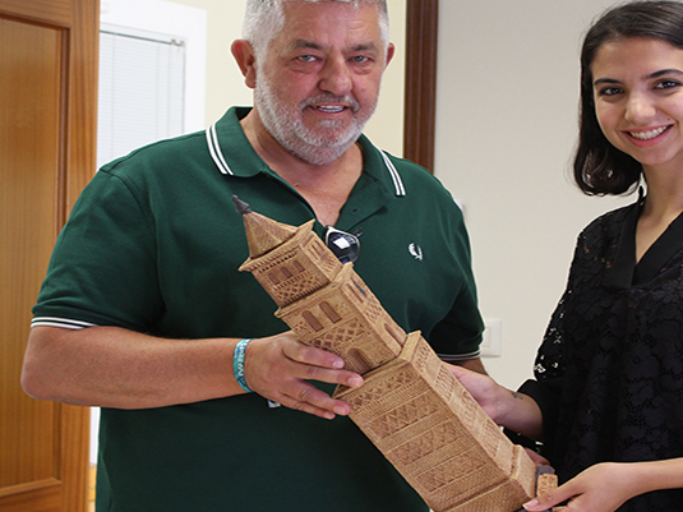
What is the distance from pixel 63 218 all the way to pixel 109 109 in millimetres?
2931

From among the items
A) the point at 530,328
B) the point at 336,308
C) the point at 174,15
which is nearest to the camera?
the point at 336,308

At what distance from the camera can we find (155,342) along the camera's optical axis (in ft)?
4.33

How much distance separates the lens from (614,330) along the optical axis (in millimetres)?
1382

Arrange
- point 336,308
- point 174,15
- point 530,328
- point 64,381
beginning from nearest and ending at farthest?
point 336,308 < point 64,381 < point 530,328 < point 174,15

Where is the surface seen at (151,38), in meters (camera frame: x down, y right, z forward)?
(-1.31, -1.14, 5.65)

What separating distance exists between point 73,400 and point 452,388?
56 centimetres

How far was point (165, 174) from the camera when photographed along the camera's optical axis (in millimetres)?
1413

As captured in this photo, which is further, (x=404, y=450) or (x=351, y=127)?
(x=351, y=127)

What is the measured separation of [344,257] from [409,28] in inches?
59.7

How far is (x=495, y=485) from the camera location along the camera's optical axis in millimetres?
1264

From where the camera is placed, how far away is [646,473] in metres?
1.26

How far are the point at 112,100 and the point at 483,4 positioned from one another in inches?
138

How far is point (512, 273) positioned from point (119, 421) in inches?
58.1

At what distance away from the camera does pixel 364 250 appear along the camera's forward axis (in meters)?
1.45

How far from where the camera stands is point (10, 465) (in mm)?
2749

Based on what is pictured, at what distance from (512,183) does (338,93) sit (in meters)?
1.31

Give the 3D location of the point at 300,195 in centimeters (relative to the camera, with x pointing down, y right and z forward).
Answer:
(-9, -6, 144)

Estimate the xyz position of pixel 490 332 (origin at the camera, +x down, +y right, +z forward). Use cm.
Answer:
(22, 43, 267)

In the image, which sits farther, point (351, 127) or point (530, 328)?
point (530, 328)

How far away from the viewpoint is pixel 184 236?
4.51 ft

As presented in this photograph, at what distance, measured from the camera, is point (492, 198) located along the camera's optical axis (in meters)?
2.68
